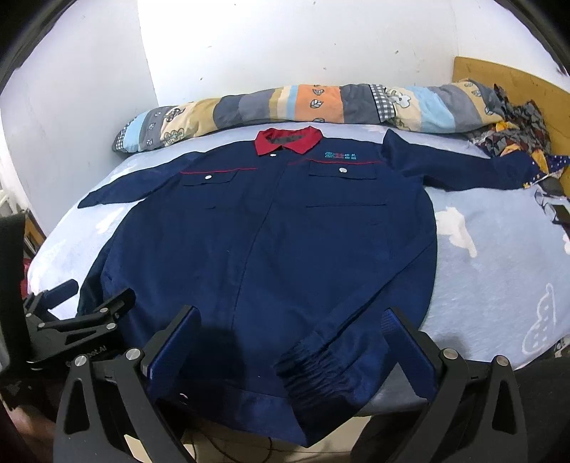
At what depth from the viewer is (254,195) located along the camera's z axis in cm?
34.1

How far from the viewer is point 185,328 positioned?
0.286 ft

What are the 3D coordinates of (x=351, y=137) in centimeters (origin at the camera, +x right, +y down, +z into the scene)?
(17.2, -28.0, 53.7)

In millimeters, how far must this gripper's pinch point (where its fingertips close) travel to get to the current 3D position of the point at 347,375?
87

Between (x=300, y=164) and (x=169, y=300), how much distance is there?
317 mm

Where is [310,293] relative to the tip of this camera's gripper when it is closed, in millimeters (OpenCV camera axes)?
(19, 17, 81)

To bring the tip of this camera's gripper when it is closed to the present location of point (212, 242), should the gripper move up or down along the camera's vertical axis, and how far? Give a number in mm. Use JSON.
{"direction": "up", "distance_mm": 32}

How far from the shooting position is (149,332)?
0.608ft

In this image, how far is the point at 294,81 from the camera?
38.22 inches

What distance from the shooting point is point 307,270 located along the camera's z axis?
0.230m

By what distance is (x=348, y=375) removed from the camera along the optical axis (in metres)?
0.145

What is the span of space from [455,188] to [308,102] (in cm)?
53.5

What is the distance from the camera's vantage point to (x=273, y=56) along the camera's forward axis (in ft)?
2.845

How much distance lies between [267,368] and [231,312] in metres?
0.069

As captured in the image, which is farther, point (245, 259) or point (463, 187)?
point (463, 187)

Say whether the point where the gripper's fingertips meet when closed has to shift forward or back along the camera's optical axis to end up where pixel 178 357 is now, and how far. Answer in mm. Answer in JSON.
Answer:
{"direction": "back", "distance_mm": 53}

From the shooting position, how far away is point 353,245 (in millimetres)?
247

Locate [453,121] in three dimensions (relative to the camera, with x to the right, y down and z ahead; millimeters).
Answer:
(545, -389, 490)

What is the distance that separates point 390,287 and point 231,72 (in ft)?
4.262

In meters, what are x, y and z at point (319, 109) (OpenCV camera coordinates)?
(0.099, -0.427, 0.625)

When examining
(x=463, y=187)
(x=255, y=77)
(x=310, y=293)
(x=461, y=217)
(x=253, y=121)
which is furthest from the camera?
(x=255, y=77)

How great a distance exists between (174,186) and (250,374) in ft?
1.314

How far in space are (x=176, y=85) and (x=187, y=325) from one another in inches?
57.15

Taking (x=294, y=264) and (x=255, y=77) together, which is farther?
(x=255, y=77)

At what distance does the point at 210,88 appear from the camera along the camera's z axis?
0.988m

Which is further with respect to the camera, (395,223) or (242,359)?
(395,223)

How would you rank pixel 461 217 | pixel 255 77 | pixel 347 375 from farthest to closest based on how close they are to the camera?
1. pixel 255 77
2. pixel 461 217
3. pixel 347 375
